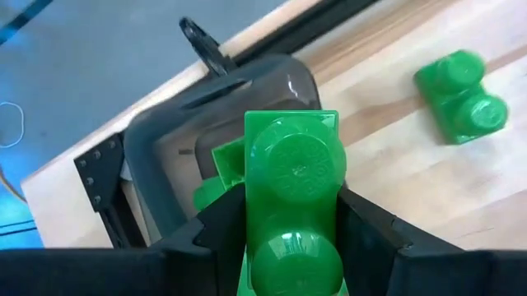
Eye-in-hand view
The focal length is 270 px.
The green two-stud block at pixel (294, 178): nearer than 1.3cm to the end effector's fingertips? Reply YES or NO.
NO.
